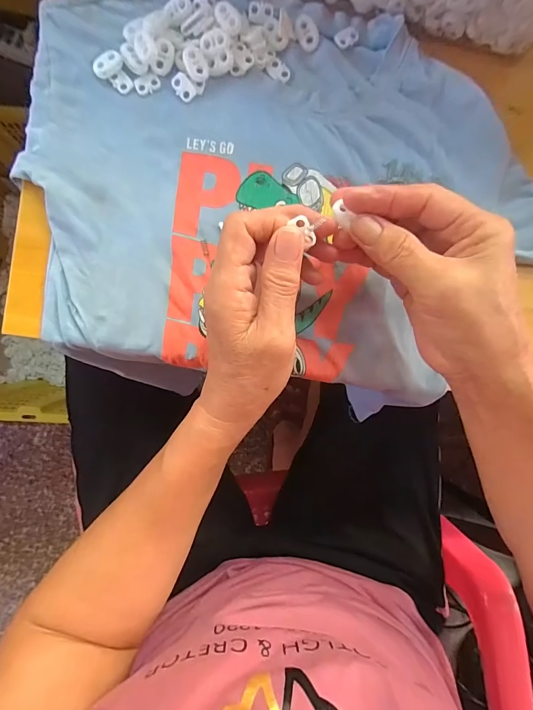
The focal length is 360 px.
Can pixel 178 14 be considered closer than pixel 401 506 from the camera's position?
Yes

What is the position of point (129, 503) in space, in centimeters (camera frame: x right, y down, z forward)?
(-9.9, 10.7, 25.8)

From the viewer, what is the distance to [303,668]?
0.214 m

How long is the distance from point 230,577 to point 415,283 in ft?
1.073

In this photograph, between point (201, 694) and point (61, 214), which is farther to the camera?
point (61, 214)

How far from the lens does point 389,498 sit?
1.326 ft

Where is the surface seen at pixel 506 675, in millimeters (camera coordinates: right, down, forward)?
(216, 288, 320)

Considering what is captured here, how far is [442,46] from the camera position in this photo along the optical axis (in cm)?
29.5

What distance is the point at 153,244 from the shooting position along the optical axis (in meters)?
0.268

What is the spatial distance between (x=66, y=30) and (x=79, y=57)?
0.019 meters

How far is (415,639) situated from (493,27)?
0.523 m

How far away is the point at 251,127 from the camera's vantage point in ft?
0.891

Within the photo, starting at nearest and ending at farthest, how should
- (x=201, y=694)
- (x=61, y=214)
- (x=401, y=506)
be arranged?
(x=201, y=694)
(x=61, y=214)
(x=401, y=506)

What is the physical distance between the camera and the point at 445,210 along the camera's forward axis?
0.201 m

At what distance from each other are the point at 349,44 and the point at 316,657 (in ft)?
1.425

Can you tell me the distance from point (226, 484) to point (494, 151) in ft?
1.440

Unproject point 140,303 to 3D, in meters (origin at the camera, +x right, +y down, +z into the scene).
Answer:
(-0.095, -0.039, 0.269)

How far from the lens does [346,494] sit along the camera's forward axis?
42.3 cm

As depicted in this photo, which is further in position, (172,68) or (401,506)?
(401,506)

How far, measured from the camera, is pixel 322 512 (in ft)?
1.405

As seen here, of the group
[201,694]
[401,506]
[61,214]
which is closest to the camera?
[201,694]

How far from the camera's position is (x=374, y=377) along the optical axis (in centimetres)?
27.5

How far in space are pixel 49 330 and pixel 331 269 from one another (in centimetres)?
21.5
